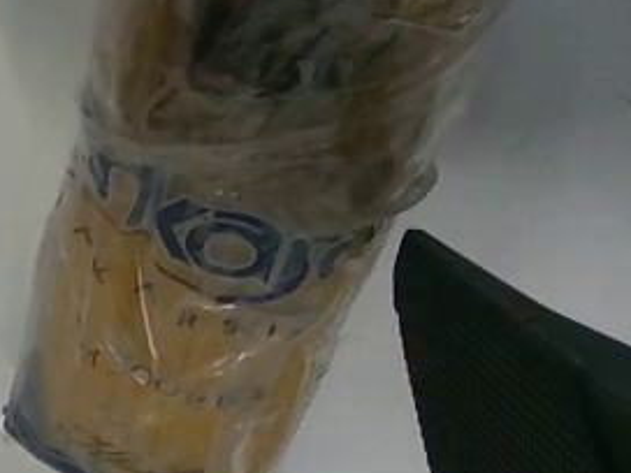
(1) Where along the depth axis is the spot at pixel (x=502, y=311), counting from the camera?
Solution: 112 millimeters
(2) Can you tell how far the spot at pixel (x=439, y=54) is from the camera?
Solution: 120 millimeters
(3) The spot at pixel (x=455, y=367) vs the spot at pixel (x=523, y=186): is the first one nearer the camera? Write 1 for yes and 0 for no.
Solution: 1
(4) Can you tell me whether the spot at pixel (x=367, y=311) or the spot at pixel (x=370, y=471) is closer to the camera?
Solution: the spot at pixel (x=367, y=311)
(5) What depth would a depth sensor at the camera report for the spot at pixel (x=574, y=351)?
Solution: 101 millimeters
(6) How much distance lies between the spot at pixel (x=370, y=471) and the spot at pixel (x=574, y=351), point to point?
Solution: 156 millimeters
